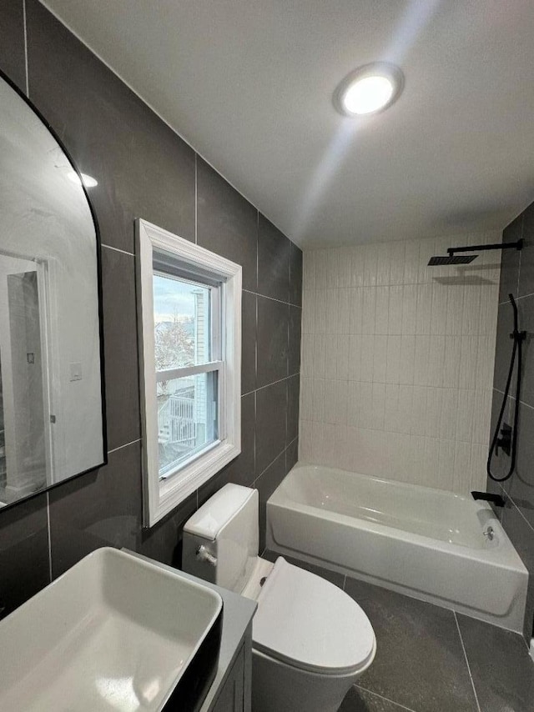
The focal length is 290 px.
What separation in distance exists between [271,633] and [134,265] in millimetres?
1493

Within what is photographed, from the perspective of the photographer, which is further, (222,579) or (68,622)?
(222,579)

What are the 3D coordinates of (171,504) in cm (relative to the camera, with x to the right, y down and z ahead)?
(-38, 60, 118)

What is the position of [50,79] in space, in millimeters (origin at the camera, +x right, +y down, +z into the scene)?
(-546, -697, 743)

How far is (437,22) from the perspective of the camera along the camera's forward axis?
0.73 meters

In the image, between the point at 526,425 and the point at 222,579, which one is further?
the point at 526,425

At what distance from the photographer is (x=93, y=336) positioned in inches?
34.1

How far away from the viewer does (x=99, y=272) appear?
2.86ft

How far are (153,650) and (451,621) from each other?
1.86 metres

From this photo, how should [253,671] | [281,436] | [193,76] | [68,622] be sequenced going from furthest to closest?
1. [281,436]
2. [253,671]
3. [193,76]
4. [68,622]

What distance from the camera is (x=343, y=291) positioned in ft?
8.75

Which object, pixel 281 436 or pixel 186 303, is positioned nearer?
pixel 186 303

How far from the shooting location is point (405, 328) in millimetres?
2490

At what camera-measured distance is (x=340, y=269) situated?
2662 mm

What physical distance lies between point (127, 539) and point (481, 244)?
9.38 ft

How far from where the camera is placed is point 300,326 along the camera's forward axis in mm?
2811

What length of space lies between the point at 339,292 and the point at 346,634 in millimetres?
2286

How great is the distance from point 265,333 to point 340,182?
99 cm

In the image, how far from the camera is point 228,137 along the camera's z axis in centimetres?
119

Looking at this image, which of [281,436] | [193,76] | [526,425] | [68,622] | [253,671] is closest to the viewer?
[68,622]

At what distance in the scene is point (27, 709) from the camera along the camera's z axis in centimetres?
59

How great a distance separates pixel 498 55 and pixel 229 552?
6.32 feet

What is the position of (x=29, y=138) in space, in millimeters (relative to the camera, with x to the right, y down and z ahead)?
(-560, -513, 696)
